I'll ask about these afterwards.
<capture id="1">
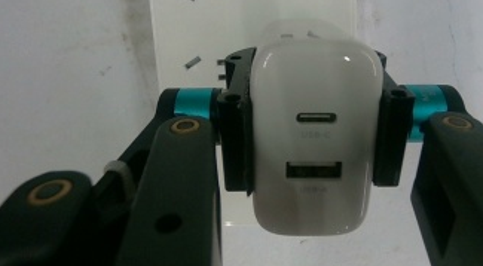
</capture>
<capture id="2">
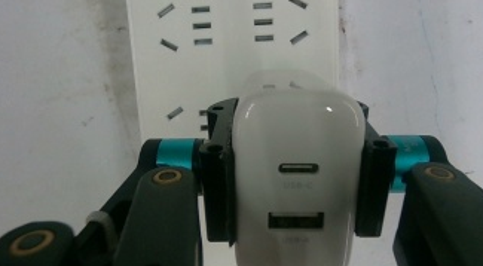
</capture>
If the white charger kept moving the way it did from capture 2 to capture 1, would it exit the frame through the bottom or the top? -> The top
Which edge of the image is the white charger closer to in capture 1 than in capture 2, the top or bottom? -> Top
